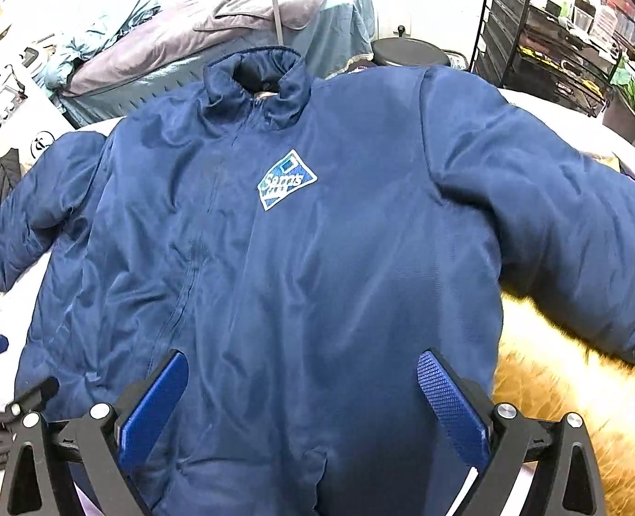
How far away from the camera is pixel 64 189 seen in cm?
26.9

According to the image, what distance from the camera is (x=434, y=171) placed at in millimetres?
162

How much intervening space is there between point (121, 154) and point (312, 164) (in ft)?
0.853

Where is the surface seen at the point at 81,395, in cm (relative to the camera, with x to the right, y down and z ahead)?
(-20.9, 12.1, 16.7)

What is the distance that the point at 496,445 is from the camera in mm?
54

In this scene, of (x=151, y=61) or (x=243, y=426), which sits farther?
(x=151, y=61)

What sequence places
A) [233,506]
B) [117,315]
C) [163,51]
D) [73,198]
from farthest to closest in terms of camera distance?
[163,51] → [73,198] → [117,315] → [233,506]

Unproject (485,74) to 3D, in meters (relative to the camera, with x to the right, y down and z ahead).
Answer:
(0.630, -0.682, 0.756)

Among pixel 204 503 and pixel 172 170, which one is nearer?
pixel 204 503

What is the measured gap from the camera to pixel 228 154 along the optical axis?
29.4 cm

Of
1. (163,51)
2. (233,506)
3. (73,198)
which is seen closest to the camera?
(233,506)

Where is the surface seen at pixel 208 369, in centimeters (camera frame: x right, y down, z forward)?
(-8.3, 8.5, 19.5)

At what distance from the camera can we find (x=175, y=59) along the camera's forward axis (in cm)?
66.7

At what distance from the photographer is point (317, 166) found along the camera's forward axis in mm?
231

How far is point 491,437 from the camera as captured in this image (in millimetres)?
58

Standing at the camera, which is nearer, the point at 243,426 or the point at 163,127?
the point at 243,426

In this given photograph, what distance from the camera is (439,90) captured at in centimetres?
18.3

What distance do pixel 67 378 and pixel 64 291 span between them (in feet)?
0.458

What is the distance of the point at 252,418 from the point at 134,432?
13.4 centimetres

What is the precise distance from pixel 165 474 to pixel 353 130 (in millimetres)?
333

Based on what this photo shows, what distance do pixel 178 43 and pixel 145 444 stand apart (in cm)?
96.7

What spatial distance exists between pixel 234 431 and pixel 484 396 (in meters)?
0.174

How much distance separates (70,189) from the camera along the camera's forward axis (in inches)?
10.71
